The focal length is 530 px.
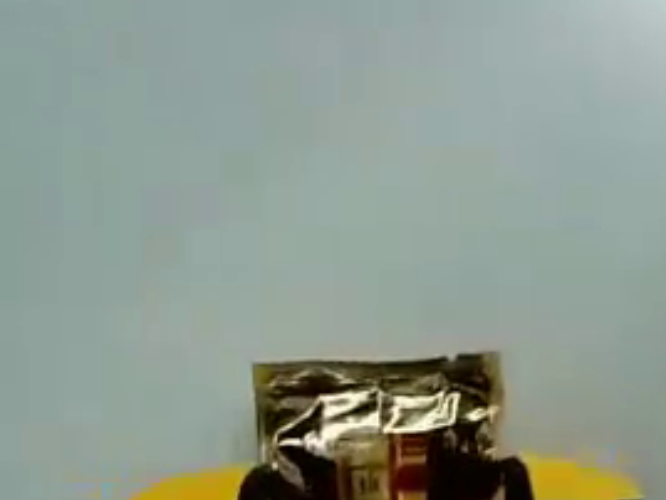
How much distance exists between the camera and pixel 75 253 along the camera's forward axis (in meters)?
0.15

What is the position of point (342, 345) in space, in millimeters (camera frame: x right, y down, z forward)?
(3, 25, 138)

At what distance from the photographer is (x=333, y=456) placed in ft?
0.40

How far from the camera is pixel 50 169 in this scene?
0.517 feet

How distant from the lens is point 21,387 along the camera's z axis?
0.443 ft

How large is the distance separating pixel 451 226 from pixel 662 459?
9.7 cm

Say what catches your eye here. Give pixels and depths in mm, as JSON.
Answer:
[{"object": "gold foil sachet", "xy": [380, 469], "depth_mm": 120}, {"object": "white table", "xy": [290, 80], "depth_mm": 165}]

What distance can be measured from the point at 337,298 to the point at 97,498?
0.09m

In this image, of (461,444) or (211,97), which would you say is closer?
(461,444)

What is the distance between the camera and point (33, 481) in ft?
0.41

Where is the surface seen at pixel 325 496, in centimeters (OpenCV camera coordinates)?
(-0.2, 6.1, 11.9)

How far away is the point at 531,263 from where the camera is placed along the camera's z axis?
144mm

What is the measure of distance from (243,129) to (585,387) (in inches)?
5.07

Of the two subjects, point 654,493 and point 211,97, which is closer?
point 654,493

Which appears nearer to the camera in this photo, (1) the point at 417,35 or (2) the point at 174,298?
(2) the point at 174,298

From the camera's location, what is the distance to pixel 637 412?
129 millimetres

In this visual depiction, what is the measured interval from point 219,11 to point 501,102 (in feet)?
0.35

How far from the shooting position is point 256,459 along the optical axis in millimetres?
129
